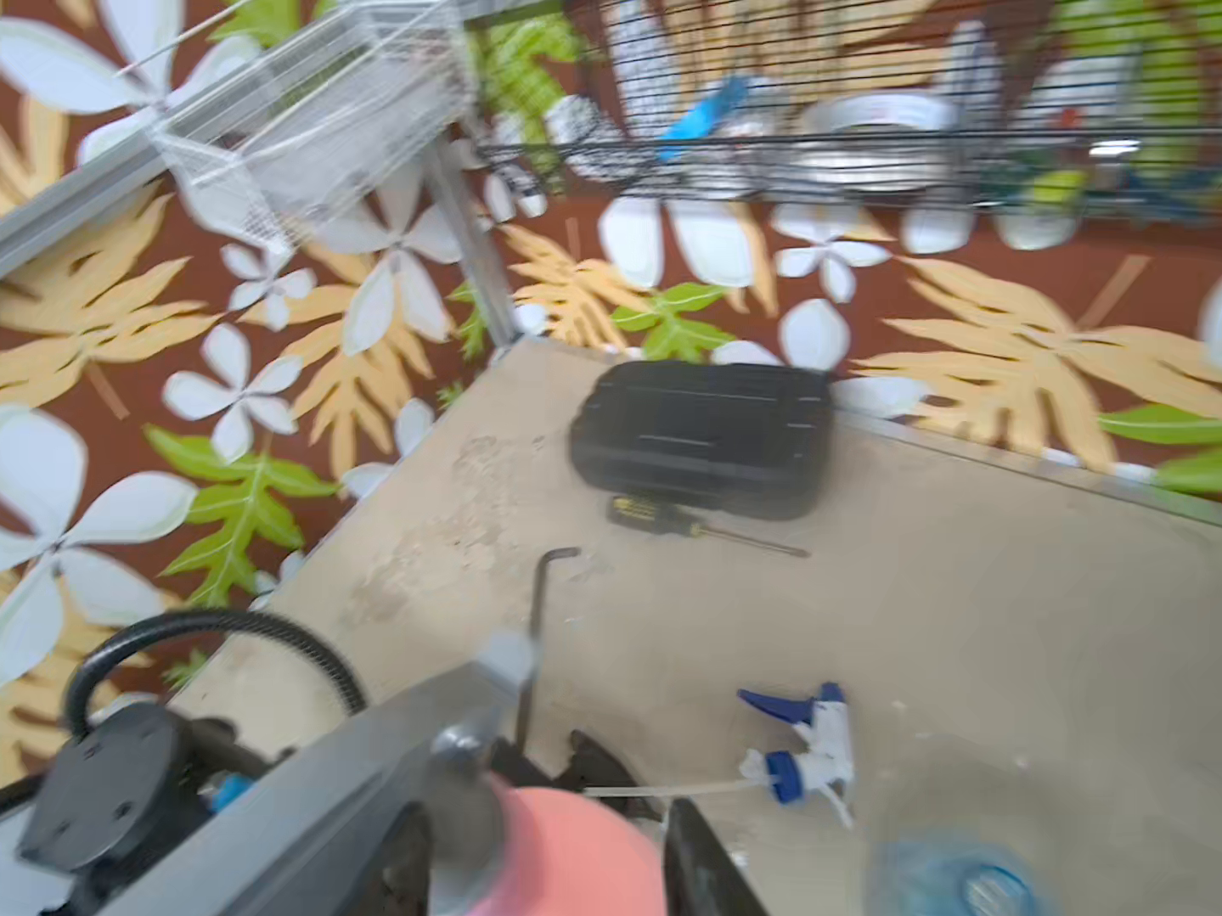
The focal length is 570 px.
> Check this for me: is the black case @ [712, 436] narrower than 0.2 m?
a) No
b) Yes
b
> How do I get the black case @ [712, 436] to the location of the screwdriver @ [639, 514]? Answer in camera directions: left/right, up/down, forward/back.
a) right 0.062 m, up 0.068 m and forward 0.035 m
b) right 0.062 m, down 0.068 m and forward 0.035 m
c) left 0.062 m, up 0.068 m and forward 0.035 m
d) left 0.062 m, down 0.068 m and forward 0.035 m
d
